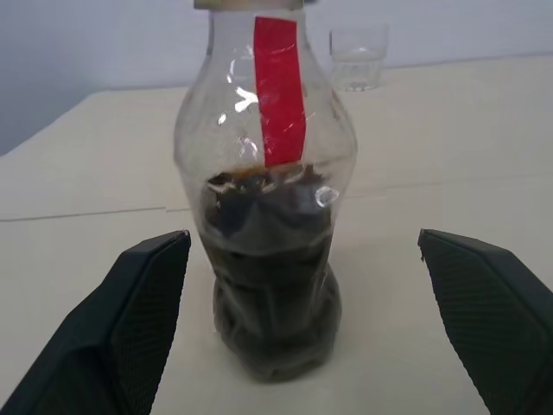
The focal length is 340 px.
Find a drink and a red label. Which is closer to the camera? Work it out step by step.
Drink: pixel (300, 311), depth ≈ 12.4 cm
Red label: pixel (275, 36), depth ≈ 8.3 cm
Depths: 8.3 < 12.4
Closer: red label
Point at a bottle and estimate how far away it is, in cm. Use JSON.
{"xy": [265, 144], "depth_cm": 8.8}
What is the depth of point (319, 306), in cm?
13.3
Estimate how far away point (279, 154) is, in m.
0.090
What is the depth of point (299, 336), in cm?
13.1
